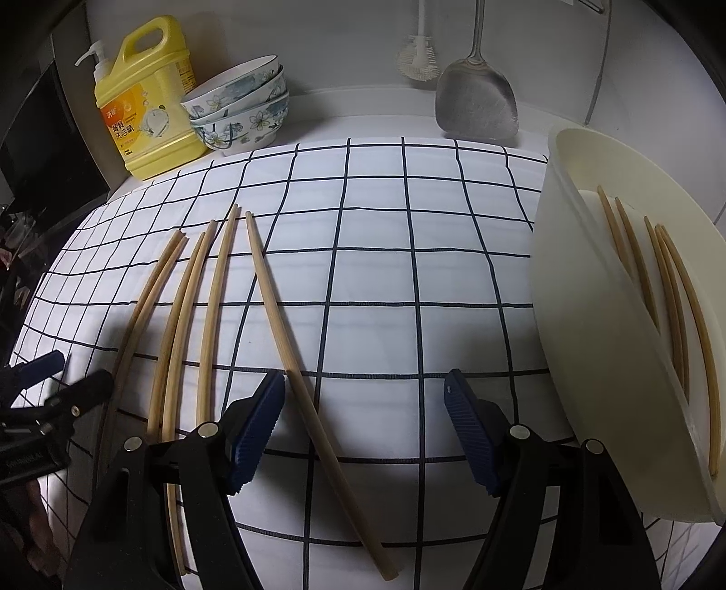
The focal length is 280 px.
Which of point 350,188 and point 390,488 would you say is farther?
point 350,188

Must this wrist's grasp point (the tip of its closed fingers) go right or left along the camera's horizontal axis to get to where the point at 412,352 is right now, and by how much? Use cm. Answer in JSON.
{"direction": "right", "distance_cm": 2.2}

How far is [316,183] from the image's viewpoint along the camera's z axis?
0.671 feet

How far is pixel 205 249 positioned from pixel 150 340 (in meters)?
0.075

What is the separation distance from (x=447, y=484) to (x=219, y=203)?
0.254 metres

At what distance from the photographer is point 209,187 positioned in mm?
216

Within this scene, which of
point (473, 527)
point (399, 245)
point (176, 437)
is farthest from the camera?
point (399, 245)

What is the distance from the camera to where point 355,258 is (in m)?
0.163

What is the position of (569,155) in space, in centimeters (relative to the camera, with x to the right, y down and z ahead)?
(14.6, -10.9, 13.6)

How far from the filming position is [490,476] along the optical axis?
63mm

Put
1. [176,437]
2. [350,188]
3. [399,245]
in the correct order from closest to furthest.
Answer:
[176,437], [399,245], [350,188]

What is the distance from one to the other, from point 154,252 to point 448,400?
24.1cm

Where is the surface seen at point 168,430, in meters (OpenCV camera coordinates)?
(-0.102, 0.063, 0.109)

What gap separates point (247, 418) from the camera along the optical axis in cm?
8.0

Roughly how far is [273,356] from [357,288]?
57 millimetres

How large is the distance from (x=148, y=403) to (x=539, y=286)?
8.80 inches

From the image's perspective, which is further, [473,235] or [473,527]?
[473,235]

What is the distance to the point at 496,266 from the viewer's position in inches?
6.16

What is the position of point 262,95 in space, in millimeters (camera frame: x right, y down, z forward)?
(-99, -208, 200)

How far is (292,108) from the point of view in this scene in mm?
285

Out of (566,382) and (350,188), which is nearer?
(566,382)

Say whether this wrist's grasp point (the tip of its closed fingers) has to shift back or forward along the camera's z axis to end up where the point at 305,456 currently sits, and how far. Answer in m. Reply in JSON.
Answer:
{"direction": "back", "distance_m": 0.022}

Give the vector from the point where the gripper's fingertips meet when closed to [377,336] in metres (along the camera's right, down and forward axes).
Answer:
(0.006, -0.023, 0.008)

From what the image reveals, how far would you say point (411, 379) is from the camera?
4.90 inches

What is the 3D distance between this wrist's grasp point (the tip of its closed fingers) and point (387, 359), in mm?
16

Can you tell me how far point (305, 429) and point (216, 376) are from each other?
56 mm

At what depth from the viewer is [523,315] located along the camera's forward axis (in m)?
0.138
